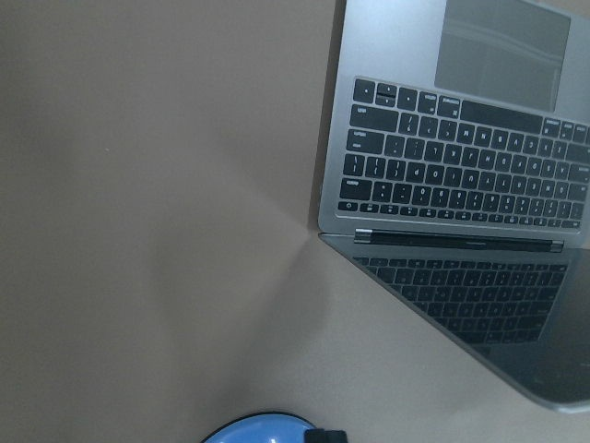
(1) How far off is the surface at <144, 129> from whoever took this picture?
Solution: 0.282m.
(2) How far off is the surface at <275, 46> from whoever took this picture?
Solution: 0.302m.
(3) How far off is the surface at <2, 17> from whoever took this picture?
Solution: 0.245m.
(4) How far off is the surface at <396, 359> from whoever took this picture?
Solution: 0.392m.
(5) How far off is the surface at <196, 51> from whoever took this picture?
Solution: 0.285m.
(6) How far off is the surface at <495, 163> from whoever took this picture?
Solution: 0.379m.
